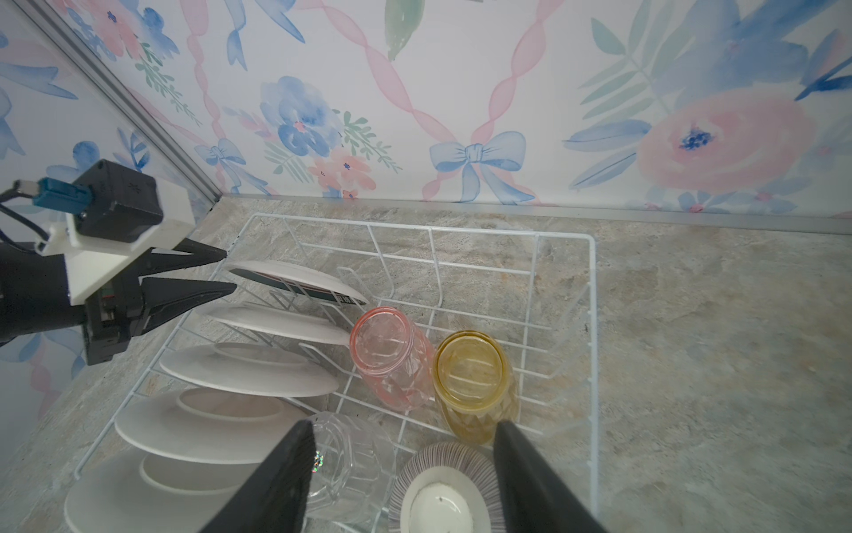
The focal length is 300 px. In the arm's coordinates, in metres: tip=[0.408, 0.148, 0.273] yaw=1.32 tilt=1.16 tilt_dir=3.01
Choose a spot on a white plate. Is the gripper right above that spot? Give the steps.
White plate: pixel (250, 369)
Going straight down, the gripper lands at: (463, 485)
Offset right in the picture ≈ -0.180 m
Offset up in the picture ≈ 0.086 m
Picture right, in the arm's axes = (cos(yaw), sin(yaw)) = (cos(1.32), sin(1.32)) = (0.248, 0.969)
Picture up, in the arm's axes = (-sin(yaw), cos(yaw)) = (-0.969, 0.248)
Move = offset right * picture right + offset up * picture up = -0.180 * (0.248, 0.969) + 0.086 * (-0.969, 0.248) = (-0.128, -0.153) m
Target = tip + move = (0.408, 0.148) + (-0.128, -0.153) = (0.280, -0.005) m
Distance to move = sqrt((-0.128)^2 + (-0.153)^2) = 0.199 m
Lined up (within 0.02 m)? 0.199 >= 0.02, so no
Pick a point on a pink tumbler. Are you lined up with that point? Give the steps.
Pink tumbler: pixel (392, 350)
Going straight down, the gripper lands at: (463, 485)
Offset right in the picture ≈ -0.048 m
Offset up in the picture ≈ 0.095 m
Picture right, in the arm's axes = (cos(yaw), sin(yaw)) = (cos(1.32), sin(1.32)) = (0.248, 0.969)
Picture up, in the arm's axes = (-sin(yaw), cos(yaw)) = (-0.969, 0.248)
Move = offset right * picture right + offset up * picture up = -0.048 * (0.248, 0.969) + 0.095 * (-0.969, 0.248) = (-0.104, -0.023) m
Target = tip + move = (0.408, 0.148) + (-0.104, -0.023) = (0.304, 0.125) m
Distance to move = sqrt((-0.104)^2 + (-0.023)^2) = 0.107 m
Lined up (within 0.02 m)? 0.107 >= 0.02, so no
